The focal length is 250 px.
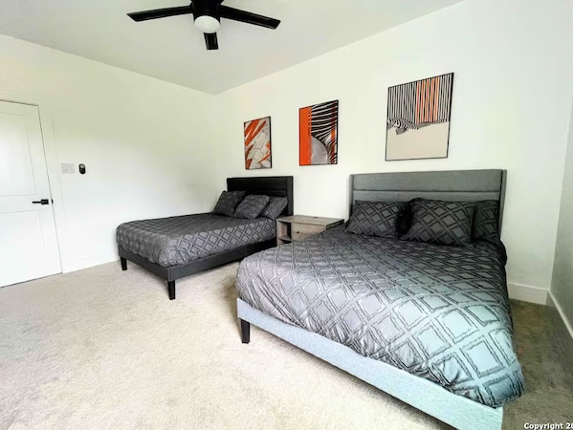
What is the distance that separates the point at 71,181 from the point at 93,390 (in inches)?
110

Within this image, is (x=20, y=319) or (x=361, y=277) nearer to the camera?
(x=361, y=277)

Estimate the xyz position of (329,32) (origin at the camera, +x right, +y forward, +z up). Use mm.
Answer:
(460, 2683, 1981)

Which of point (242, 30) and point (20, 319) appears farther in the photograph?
point (242, 30)

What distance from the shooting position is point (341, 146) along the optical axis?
3.18m

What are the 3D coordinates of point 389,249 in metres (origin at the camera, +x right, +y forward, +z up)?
(0.79, 1.94, -0.27)

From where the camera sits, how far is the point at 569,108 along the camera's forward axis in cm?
199

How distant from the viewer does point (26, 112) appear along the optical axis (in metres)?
2.79

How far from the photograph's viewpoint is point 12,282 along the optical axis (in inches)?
111

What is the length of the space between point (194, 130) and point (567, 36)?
453 cm

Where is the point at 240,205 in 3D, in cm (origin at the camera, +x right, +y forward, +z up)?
(-69, 372, 14)

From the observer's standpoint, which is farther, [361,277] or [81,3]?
[81,3]

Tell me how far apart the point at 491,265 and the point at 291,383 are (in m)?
1.42

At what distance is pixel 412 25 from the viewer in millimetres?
2525

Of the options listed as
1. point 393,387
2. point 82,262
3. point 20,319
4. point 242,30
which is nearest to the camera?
point 393,387

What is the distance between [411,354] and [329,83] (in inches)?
122

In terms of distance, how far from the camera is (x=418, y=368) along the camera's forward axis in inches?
42.2

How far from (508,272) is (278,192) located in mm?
2735

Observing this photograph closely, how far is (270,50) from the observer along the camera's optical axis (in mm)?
3017

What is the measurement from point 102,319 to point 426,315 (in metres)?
2.44

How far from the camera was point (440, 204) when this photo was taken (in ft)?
7.32

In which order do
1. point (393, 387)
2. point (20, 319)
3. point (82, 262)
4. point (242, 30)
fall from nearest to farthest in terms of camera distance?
point (393, 387)
point (20, 319)
point (242, 30)
point (82, 262)

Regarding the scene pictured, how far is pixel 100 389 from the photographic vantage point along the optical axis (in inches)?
55.7
